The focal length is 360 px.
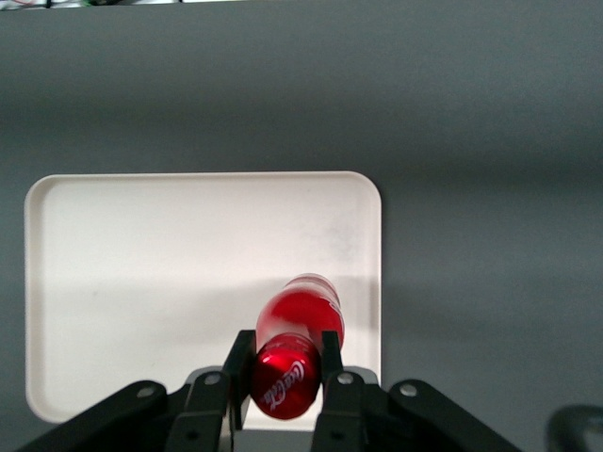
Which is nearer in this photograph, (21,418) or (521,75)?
(521,75)

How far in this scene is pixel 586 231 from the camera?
1.196 feet

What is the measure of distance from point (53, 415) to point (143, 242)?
0.217 m

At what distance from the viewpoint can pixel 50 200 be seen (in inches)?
15.62

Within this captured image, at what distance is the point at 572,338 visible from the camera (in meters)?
0.366

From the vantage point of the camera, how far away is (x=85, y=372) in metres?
0.396

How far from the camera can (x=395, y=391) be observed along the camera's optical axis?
0.344 feet

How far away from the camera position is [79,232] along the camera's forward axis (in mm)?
396

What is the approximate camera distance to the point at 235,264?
1.267 ft

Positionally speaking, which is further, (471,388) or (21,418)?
(21,418)

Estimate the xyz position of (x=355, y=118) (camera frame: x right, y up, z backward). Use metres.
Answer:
(0.052, 0.113, -0.377)

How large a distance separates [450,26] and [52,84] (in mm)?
431

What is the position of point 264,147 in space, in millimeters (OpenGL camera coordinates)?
(-44, 83, -383)

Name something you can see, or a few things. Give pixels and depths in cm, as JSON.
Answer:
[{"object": "coke bottle", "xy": [294, 350], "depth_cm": 13.5}]

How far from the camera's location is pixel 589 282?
36.5 cm

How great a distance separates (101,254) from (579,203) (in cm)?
50.6

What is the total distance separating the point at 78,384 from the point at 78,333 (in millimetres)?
56
